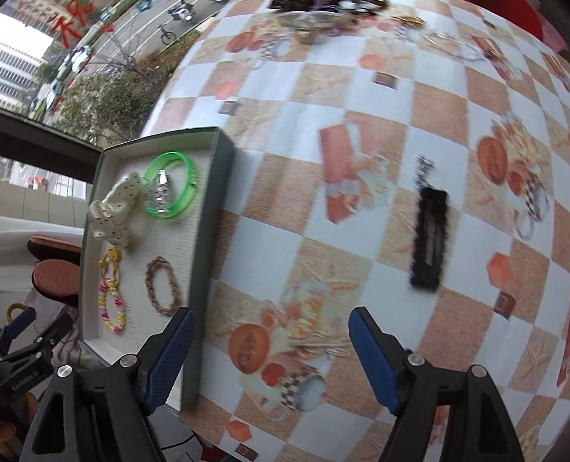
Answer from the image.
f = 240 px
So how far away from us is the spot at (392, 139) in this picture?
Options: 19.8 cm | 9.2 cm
19.8 cm
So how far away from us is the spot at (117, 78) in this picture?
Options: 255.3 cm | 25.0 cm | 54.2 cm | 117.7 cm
255.3 cm
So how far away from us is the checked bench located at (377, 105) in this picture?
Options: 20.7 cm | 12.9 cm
20.7 cm
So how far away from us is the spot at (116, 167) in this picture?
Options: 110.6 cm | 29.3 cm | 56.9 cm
29.3 cm
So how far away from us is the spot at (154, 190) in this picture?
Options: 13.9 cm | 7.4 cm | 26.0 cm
26.0 cm
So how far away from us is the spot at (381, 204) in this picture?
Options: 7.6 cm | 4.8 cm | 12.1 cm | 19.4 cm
19.4 cm
